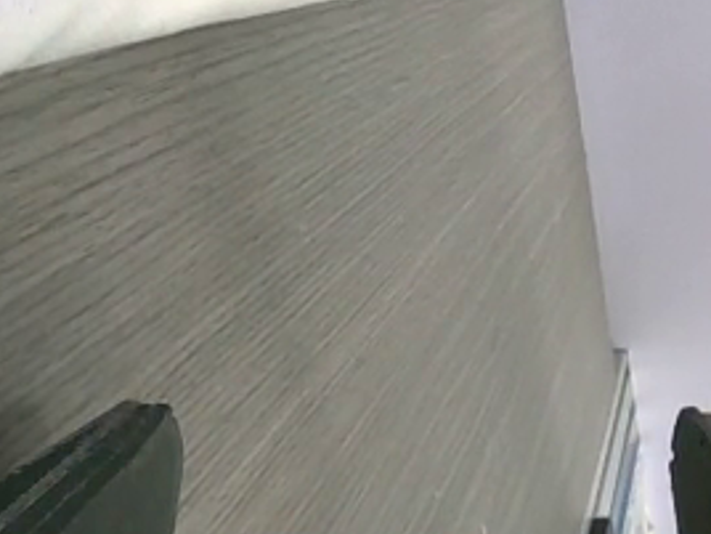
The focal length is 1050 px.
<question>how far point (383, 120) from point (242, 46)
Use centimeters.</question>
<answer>Looks like 8.6 cm.</answer>
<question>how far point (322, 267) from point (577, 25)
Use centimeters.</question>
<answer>Looks like 46.0 cm.</answer>
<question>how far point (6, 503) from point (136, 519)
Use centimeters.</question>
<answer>Looks like 2.7 cm.</answer>
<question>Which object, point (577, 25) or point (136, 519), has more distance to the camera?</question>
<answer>Point (577, 25) lies farther out.</answer>
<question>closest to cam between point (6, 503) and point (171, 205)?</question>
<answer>Point (6, 503) is nearer the lens.</answer>
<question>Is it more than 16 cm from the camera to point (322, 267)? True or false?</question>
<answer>true</answer>
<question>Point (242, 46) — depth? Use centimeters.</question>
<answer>Looks like 22.5 cm.</answer>
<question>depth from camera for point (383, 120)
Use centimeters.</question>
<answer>The camera is 30.5 cm from point (383, 120).</answer>
